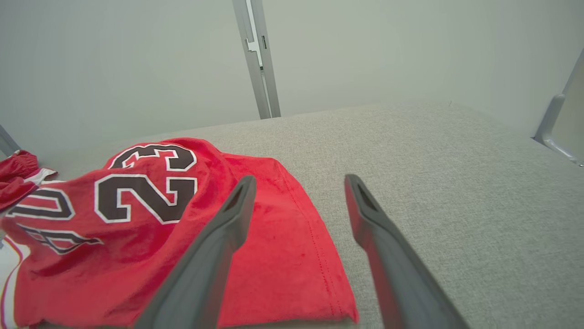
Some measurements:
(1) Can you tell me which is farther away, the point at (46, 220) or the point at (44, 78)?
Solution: the point at (44, 78)
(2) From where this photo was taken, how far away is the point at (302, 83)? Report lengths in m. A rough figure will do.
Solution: 0.74 m
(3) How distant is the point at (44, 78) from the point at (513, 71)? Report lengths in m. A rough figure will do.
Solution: 1.55 m
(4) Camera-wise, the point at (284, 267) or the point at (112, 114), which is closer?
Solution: the point at (284, 267)
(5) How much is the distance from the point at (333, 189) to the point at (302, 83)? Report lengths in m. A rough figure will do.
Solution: 0.55 m
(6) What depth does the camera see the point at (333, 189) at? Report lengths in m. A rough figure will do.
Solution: 0.27 m
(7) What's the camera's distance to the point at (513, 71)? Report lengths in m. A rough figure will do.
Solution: 0.72 m
